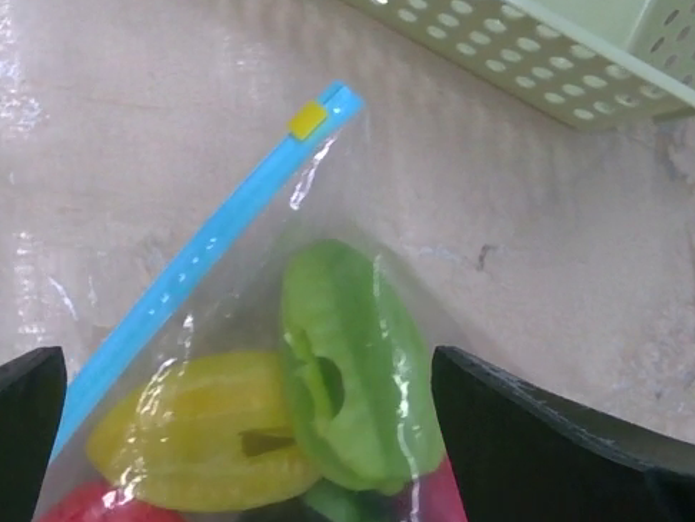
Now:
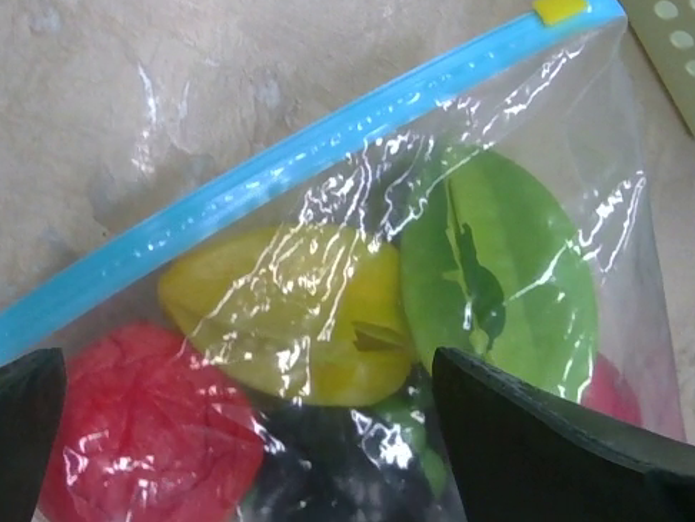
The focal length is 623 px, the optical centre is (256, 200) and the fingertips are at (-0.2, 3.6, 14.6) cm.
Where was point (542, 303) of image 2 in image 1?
[377, 371]
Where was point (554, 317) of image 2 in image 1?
[390, 380]
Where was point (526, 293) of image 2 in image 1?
[363, 368]
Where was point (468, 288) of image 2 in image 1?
[319, 378]
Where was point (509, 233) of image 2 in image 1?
[343, 316]
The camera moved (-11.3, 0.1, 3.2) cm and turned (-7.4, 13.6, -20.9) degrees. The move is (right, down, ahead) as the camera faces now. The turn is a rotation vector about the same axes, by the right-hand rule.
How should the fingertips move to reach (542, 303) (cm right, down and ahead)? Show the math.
In image 1: (377, 371)
Lens distortion: small
Without the rotation = (377, 371) rotated by (7.4, -13.6, 20.9) degrees = (177, 292)
Shift in x = 177 − 542 = -365 px
Pixels from centre = 177 − 256 = -79 px
Depth = (focal length × move right − pixels from centre × move ahead) / shift = (623 × (-11.3) − (-79) × 3.2) / (-365) = (-7039.9 − (-252.8)) / (-365) = -6787.1 / (-365) = 18.6 cm
Right of the camera = (x − centre x) × depth / focal length = (542 − 256) × 18.6 / 623 = 8.5 cm
Down from the camera = (y − centre y) × depth / focal length = (303 − 200) × 18.6 / 623 = 3.1 cm
Offset = (right, down, depth) − fingertips = (8.5, 3.1, 18.6) − (-0.2, 3.6, 14.6) = (8.7, -0.5, 4.0) cm
Is that point where the fingertips would close? no
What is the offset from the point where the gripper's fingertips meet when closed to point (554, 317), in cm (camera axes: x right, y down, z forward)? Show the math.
In image 1: (390, 380)
Lens distortion: small
Without the rotation = (390, 380) rotated by (7.4, -13.6, 20.9) degrees = (186, 303)
Shift in x = 186 − 554 = -368 px
Pixels from centre = 186 − 256 = -70 px
Depth = (focal length × move right − pixels from centre × move ahead) / shift = (623 × (-11.3) − (-70) × 3.2) / (-368) = (-7039.9 − (-224)) / (-368) = -6815.9 / (-368) = 18.5 cm
Right of the camera = (x − centre x) × depth / focal length = (554 − 256) × 18.5 / 623 = 8.8 cm
Down from the camera = (y − centre y) × depth / focal length = (317 − 200) × 18.5 / 623 = 3.5 cm
Offset = (right, down, depth) − fingertips = (8.8, 3.5, 18.5) − (-0.2, 3.6, 14.6) = (9.0, -0.1, 3.9) cm
Is that point where the fingertips would close? no
